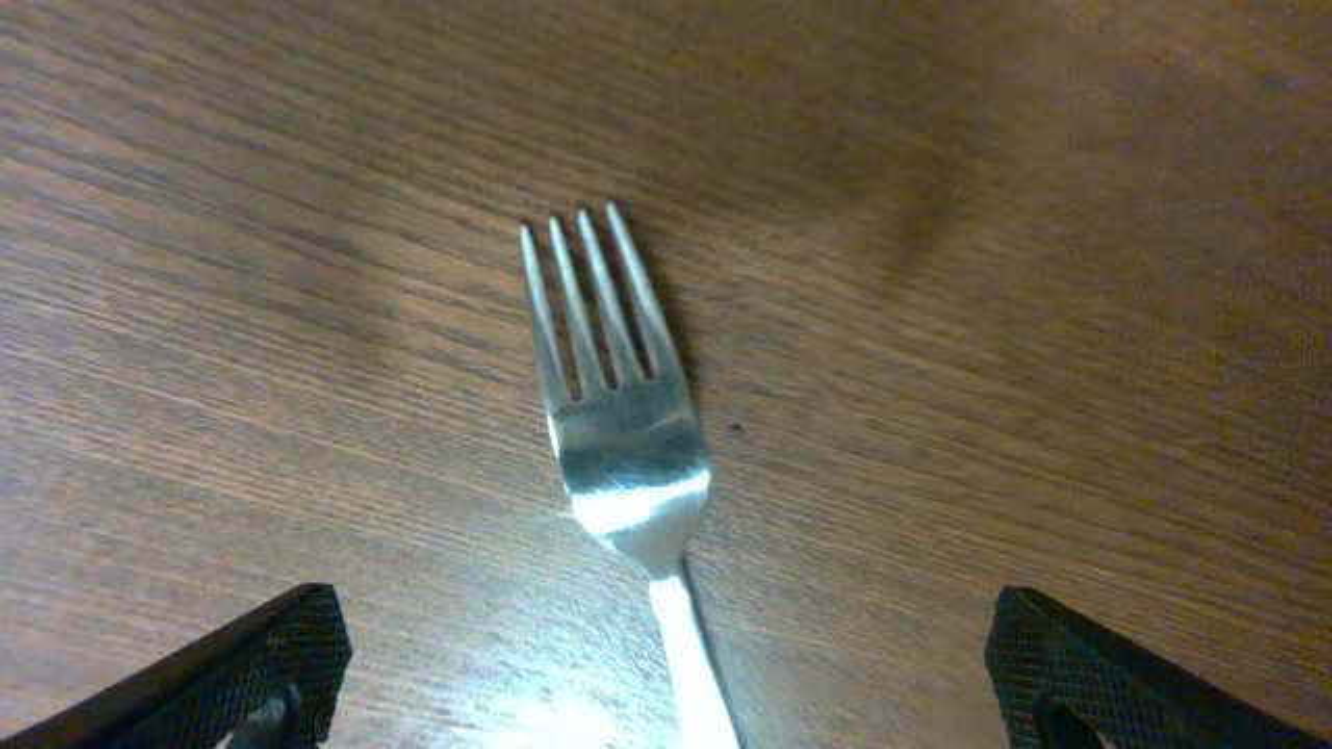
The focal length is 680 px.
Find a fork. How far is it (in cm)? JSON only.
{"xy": [627, 433], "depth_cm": 12.3}
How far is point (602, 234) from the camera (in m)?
0.128
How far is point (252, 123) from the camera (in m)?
0.117
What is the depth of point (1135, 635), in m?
0.163
